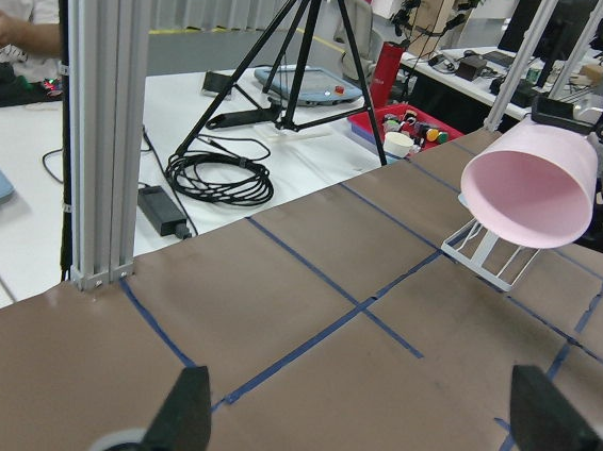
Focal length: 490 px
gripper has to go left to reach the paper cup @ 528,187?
no

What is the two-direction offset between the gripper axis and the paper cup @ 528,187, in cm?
14.8cm to the right; 3.9cm up

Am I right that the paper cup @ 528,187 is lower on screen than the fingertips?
no

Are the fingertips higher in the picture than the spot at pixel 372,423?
yes

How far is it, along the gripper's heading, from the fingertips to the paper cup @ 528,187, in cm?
24.4cm

